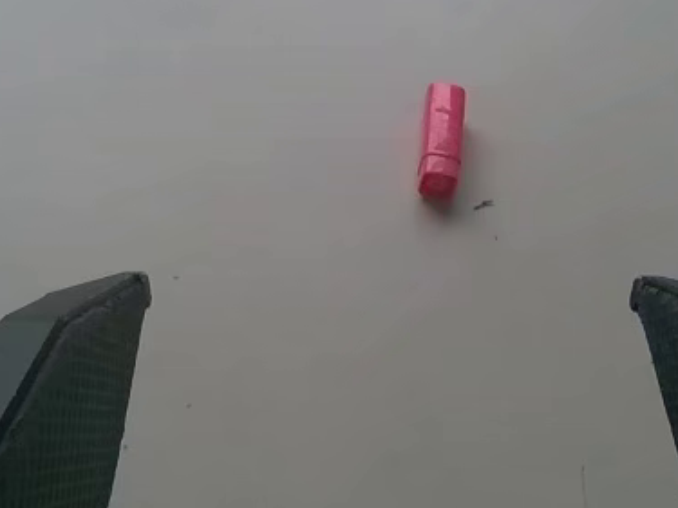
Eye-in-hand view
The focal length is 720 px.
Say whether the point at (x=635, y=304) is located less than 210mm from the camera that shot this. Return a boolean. True
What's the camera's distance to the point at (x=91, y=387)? Approximately 7.8cm
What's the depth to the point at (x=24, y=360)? Approximately 6.7cm
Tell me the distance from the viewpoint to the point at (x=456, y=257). Approximately 17.4cm
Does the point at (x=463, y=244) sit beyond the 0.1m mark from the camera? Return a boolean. True
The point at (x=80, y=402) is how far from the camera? Approximately 7.5cm
